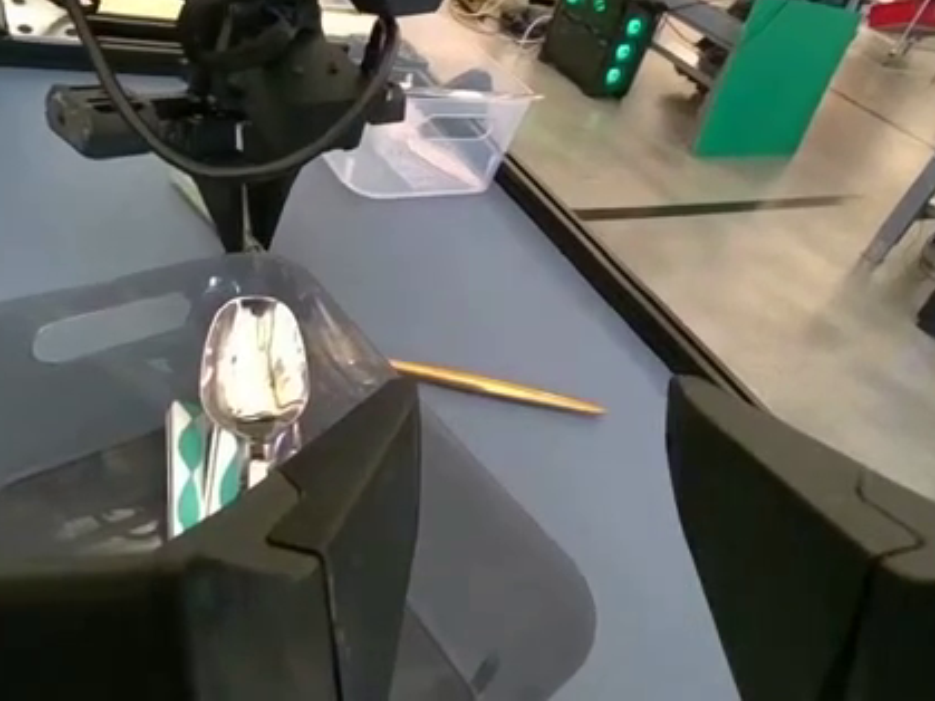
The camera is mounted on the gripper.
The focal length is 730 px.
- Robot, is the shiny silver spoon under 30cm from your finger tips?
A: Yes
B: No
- A
